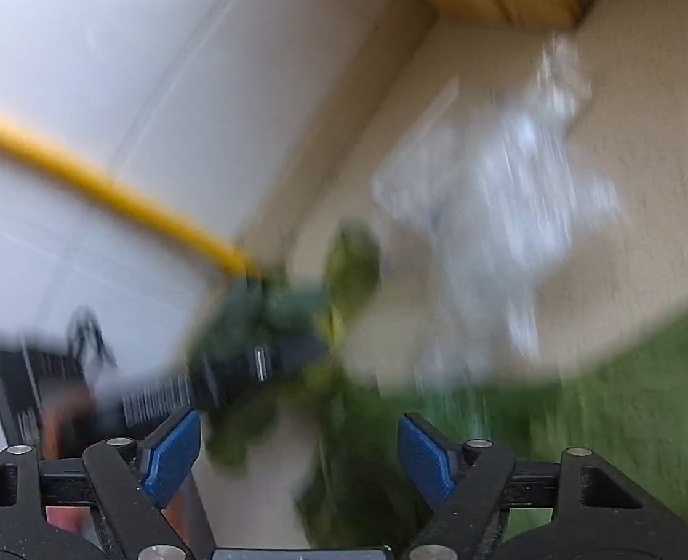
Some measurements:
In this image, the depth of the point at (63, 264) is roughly 336 millimeters.
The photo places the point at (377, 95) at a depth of 419 millimeters.
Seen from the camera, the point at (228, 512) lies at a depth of 363 millimeters.
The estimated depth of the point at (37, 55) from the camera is 273 millimeters.
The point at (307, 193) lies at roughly 414 millimeters from the camera.
